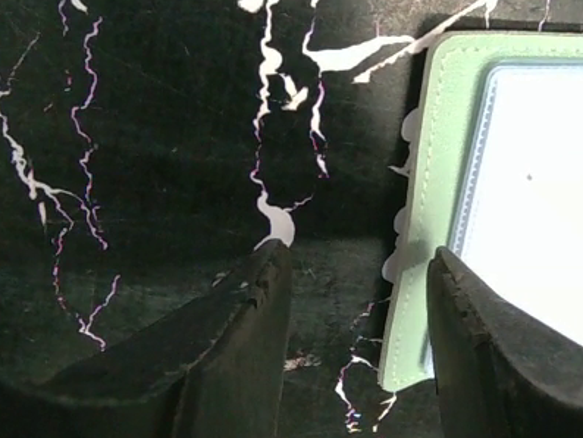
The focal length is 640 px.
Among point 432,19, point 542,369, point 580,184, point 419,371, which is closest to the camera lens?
point 542,369

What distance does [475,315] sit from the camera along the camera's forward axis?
0.097 m

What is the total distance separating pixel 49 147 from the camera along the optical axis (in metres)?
0.136

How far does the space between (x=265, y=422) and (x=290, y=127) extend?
6.0 cm

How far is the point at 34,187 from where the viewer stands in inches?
5.55

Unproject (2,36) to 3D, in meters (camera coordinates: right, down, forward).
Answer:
(-0.053, -0.034, 0.121)

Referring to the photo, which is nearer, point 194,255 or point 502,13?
point 502,13

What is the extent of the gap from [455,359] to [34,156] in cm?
9.4

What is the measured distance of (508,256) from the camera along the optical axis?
15.6 cm

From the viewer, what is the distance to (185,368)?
0.080 metres

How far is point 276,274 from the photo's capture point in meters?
0.127

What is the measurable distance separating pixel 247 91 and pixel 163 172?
0.026 metres

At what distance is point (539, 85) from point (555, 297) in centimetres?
6.5

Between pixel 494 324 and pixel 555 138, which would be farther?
pixel 555 138

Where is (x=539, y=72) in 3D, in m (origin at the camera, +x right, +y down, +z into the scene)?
(0.053, -0.031, 0.128)

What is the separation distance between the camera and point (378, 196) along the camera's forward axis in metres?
0.151

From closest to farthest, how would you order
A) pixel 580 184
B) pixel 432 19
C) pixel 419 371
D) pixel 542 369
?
pixel 542 369, pixel 432 19, pixel 580 184, pixel 419 371

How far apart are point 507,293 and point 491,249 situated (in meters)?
0.017

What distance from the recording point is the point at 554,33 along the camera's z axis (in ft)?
0.422

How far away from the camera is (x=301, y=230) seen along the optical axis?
155mm

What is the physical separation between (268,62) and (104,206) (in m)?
0.049

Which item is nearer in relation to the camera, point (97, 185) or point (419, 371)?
point (97, 185)

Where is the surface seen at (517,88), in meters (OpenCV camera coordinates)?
(0.048, -0.028, 0.129)
